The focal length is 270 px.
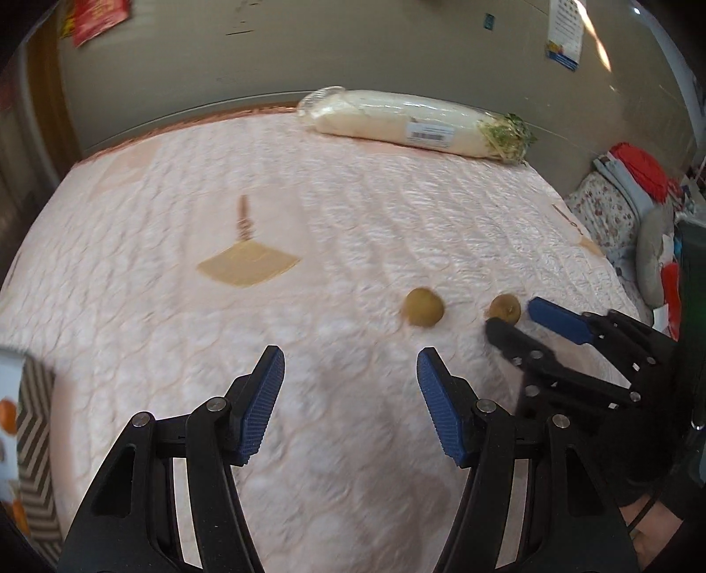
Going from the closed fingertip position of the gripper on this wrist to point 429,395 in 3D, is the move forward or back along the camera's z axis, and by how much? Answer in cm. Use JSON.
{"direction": "back", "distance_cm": 3.4}

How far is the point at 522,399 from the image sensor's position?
92mm

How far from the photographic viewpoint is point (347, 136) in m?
0.311

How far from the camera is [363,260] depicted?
0.196m

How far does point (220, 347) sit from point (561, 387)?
185 mm

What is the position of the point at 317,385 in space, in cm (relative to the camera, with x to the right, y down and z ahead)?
(-1.8, 5.3, 14.1)

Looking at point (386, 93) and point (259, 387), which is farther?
point (386, 93)

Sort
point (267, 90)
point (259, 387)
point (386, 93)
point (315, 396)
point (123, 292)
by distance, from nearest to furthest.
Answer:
1. point (259, 387)
2. point (315, 396)
3. point (123, 292)
4. point (386, 93)
5. point (267, 90)

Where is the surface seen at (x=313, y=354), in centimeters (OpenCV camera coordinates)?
(-2.0, 3.8, 15.2)

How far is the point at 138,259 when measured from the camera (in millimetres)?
177

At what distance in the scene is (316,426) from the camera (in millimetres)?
128

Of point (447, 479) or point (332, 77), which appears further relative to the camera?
point (332, 77)

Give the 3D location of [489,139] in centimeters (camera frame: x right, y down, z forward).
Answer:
(18.1, -19.3, 27.9)

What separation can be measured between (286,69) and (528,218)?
0.535m

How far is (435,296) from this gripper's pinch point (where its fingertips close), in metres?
0.066

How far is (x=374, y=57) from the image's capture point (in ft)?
1.424

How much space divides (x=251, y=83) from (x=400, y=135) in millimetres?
392

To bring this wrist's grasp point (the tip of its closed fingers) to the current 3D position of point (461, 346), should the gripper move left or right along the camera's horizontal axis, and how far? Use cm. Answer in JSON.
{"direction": "right", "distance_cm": 7.2}

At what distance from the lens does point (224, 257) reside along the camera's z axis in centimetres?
18.6

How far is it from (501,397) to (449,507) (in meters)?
0.076

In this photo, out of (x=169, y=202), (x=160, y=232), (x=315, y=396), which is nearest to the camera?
(x=315, y=396)

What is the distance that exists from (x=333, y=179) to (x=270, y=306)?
6.00 inches

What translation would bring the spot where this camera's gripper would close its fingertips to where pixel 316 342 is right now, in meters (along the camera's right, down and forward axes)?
(-0.019, -0.003, 0.026)

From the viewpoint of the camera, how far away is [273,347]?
0.369 feet

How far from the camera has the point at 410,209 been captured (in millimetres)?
237

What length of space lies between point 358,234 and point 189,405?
17.0 centimetres

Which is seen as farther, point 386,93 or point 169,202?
point 386,93
